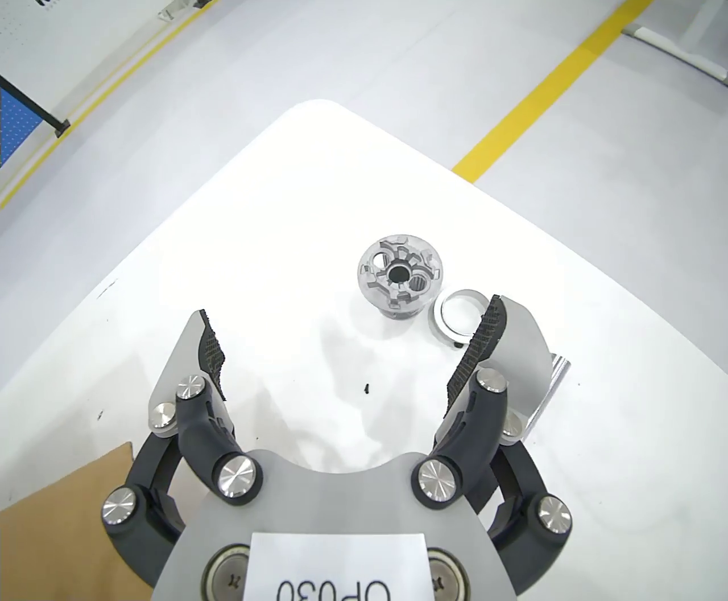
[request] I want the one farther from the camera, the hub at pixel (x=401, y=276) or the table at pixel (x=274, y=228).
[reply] The table, it's more distant.
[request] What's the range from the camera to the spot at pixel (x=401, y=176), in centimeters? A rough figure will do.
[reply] Somewhere near 28 centimeters.
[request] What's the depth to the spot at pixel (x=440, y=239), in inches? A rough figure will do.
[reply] 10 inches.
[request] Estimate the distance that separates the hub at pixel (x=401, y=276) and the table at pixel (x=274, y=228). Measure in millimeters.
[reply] 168 millimeters
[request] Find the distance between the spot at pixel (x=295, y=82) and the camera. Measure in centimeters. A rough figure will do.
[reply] Its depth is about 134 centimeters.
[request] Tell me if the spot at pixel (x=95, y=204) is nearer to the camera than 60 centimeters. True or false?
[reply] False.
